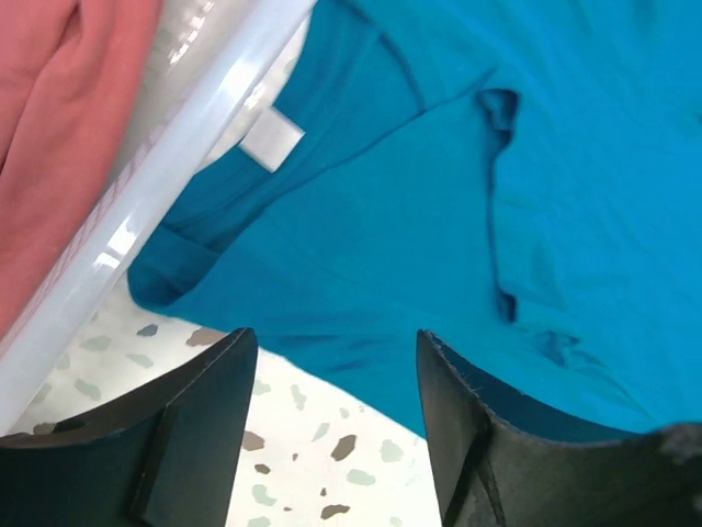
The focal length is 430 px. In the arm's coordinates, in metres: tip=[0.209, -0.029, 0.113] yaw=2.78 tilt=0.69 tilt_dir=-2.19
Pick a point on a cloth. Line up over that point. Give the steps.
Cloth: pixel (74, 55)
Going straight down, the gripper lands at: (303, 278)
Offset right in the image ≈ -0.094 m
Offset up in the image ≈ 0.102 m
Image right, in the arm's axes = (cos(yaw), sin(yaw)) = (cos(2.78), sin(2.78)) = (-0.935, 0.354)
Image up, in the arm's axes = (-sin(yaw), cos(yaw)) = (-0.354, -0.935)
Move = offset right × image right + offset up × image up = -0.094 × (-0.935, 0.354) + 0.102 × (-0.354, -0.935) = (0.052, -0.129) m
Goal = tip + move = (0.209, -0.029) + (0.052, -0.129) = (0.261, -0.158) m
Length of the move = √(0.052² + (-0.129)²) = 0.139 m
Lined up before moving (within 0.02 m)? 0.139 ≥ 0.02, so no
